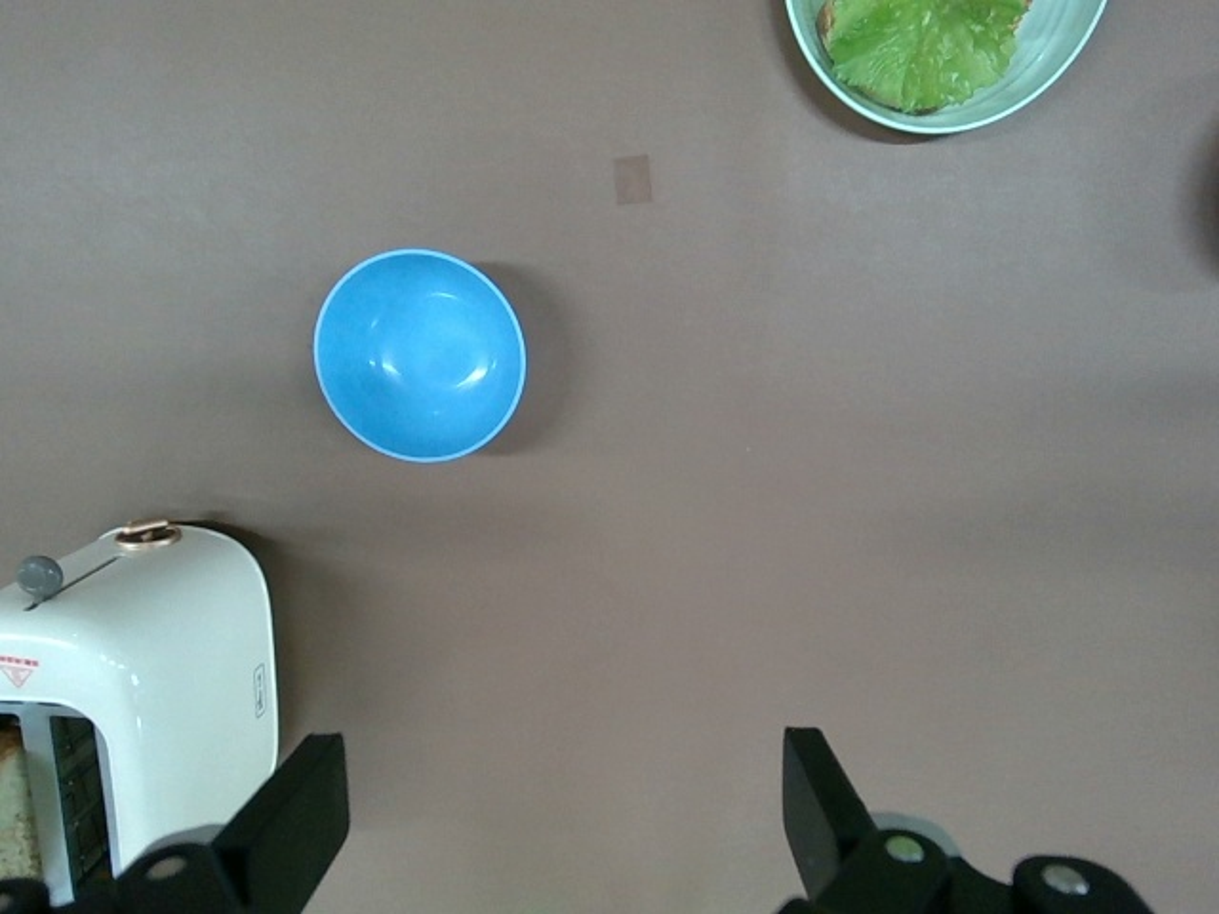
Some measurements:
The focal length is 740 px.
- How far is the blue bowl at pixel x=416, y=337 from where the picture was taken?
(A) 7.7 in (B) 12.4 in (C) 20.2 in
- (C)
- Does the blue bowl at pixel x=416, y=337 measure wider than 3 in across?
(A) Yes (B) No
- (A)
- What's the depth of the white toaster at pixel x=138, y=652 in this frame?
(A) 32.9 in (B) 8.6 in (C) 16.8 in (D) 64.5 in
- (C)
